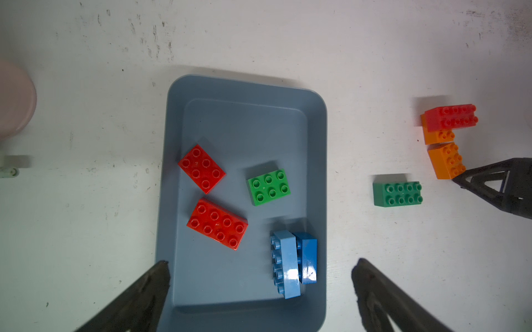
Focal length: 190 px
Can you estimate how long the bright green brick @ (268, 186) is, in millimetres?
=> That's around 47 millimetres.
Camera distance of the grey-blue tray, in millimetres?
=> Maybe 254 millimetres.
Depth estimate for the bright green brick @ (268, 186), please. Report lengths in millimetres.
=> It's 228 millimetres away.
